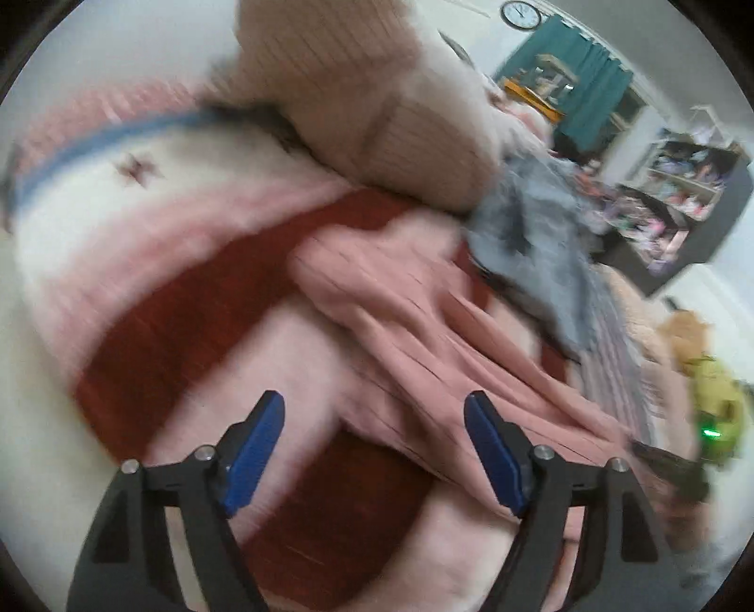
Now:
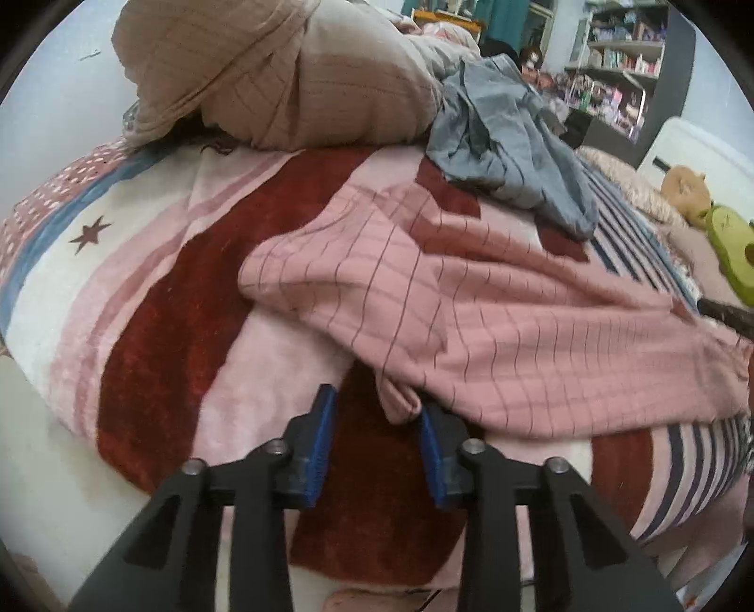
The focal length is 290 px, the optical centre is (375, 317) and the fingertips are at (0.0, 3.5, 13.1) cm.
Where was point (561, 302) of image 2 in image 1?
[537, 412]
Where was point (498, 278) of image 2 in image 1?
[491, 374]
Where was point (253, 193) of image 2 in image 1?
[302, 211]
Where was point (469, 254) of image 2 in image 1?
[471, 343]
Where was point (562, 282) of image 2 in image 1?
[541, 395]
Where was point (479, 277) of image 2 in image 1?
[478, 367]
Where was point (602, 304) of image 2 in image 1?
[570, 425]
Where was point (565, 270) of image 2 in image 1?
[547, 385]
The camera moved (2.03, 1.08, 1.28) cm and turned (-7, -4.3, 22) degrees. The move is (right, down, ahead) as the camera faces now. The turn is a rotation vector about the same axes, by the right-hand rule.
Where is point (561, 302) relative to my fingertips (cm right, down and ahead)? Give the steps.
Same point in image 1: (537, 412)
Lens distortion: too large to triangulate
Estimated depth: about 16.4 cm
Right of the camera: about 12.5 cm
Down from the camera: about -1.0 cm
Offset = (right, down, depth) - fingertips = (12.5, -1.0, 16.4) - (0.0, 3.5, 13.1) = (12.5, -4.5, 3.3) cm
Between the fingers? no
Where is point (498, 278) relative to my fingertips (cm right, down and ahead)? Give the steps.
Same point in image 1: (491, 374)
Lens distortion: too large to triangulate
Estimated depth: about 15.3 cm
Right of the camera: about 7.0 cm
Down from the camera: about -2.2 cm
Offset = (right, down, depth) - fingertips = (7.0, -2.2, 15.3) - (0.0, 3.5, 13.1) = (7.0, -5.7, 2.2) cm
Between the fingers? no
